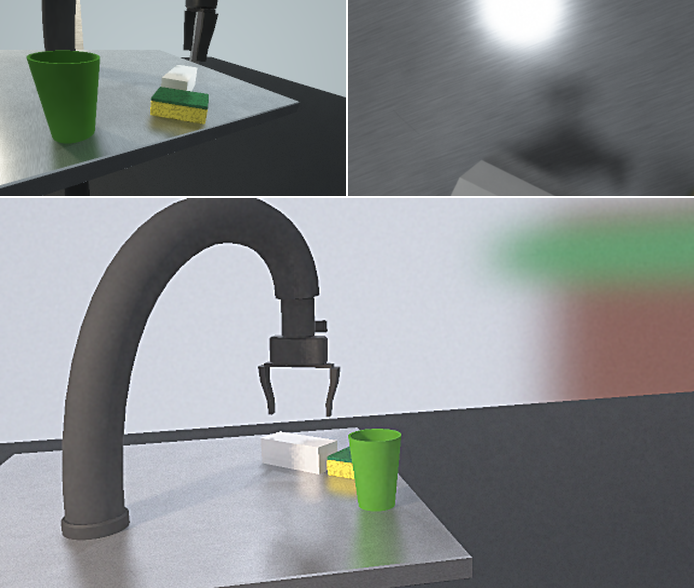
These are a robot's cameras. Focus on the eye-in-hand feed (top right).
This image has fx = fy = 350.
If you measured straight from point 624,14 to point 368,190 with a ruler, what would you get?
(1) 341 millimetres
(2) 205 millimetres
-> (2)
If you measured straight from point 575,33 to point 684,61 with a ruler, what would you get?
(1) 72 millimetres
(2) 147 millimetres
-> (1)
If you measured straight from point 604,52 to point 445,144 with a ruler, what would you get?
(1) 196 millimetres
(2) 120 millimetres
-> (2)
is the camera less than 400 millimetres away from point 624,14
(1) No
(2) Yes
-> (2)
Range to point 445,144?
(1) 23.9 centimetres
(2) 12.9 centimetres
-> (1)
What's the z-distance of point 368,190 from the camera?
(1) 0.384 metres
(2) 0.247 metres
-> (2)
